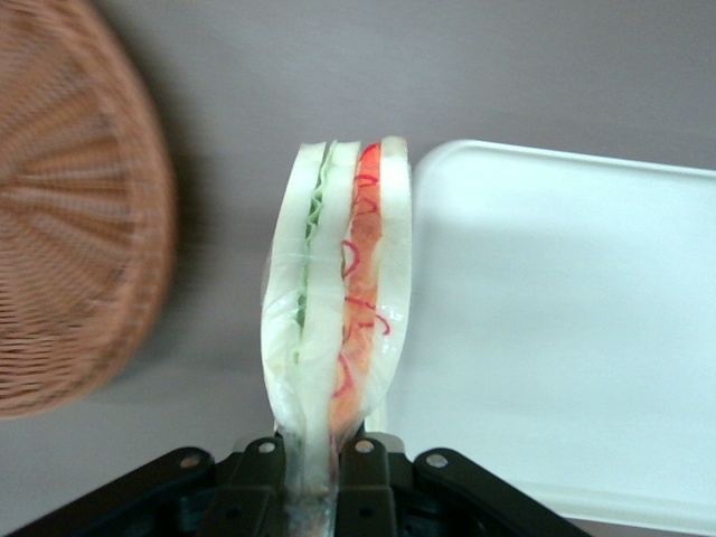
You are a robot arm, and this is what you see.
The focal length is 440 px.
<question>From this vantage point, how far off is the sandwich? (Unit: cm) No need to be exact. Don't guess: give 'None' if it isn't shown.</question>
<answer>Approximately 13 cm.</answer>
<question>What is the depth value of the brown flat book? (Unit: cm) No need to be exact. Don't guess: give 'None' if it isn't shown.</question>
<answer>None</answer>
<question>Where in the image can you see any tray? Don't guess: give 'None' if it isn't shown.</question>
<answer>(558, 324)</answer>
<question>which one closer to camera, pixel (453, 27) or pixel (324, 432)?</question>
<answer>Pixel (324, 432) is closest.</answer>
<question>Give the depth of pixel (110, 266) relative to the camera. (Unit: cm) No need to be exact.</question>
<answer>I'd estimate 29 cm.</answer>
<question>Find any basket and give the pixel. Don't guess: give 'None' if it isn't shown.</question>
<answer>(79, 224)</answer>
